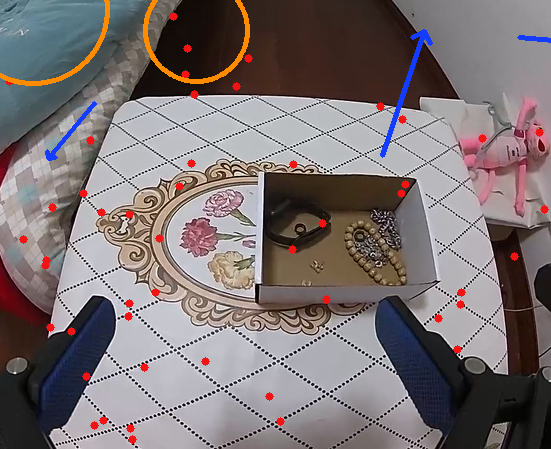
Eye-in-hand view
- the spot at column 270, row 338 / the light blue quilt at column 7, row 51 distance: 54 cm
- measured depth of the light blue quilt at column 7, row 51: 29 cm
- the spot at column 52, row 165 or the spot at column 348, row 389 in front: the spot at column 348, row 389
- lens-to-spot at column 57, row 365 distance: 6 cm
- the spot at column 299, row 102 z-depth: 47 cm
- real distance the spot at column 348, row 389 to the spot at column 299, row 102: 40 cm
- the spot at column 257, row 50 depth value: 125 cm
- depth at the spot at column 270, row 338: 31 cm
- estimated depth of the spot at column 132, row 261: 34 cm
